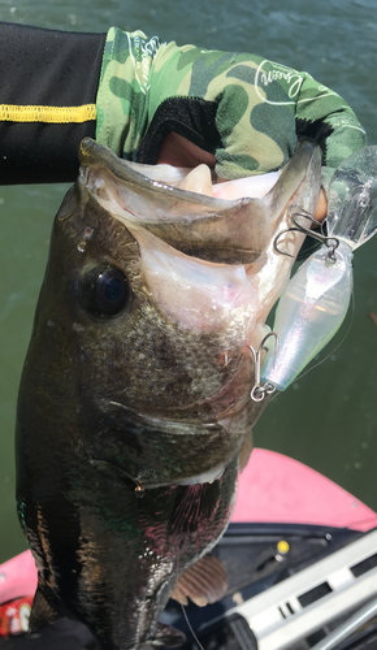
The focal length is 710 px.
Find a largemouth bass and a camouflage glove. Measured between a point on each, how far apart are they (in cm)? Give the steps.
Largemouth bass: at (146, 385), depth: about 30.8 cm
Camouflage glove: at (216, 105), depth: about 38.9 cm
Offset in the image plane: about 15.0 cm
Depth offset = 38.9 - 30.8 = 8.1 cm
Total distance = sqrt(offset in the image plane^2 + depth offset^2) = sqrt(15.0^2 + 8.1^2) = 17.0 cm
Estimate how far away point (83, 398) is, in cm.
31.9
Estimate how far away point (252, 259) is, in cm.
30.5
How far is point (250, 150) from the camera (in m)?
0.38
